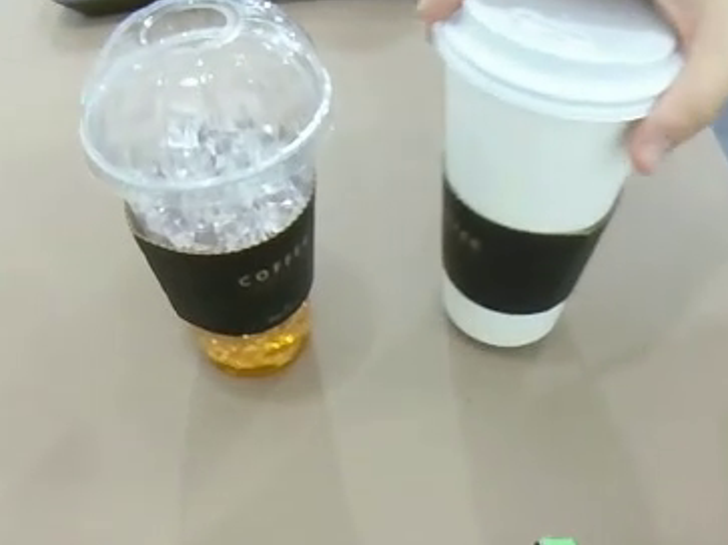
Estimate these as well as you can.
the desk @ x=3, y=443 depth (inches)	12.8
the spot at x=610, y=143 depth (inches)	9.6
the iced coffee @ x=217, y=181 depth (inches)	8.8
the paper cup @ x=522, y=191 depth (inches)	10.4
the spot at x=594, y=1 depth (inches)	9.7
the spot at x=291, y=171 depth (inches)	9.7
range to the spot at x=223, y=39 (inches)	8.9
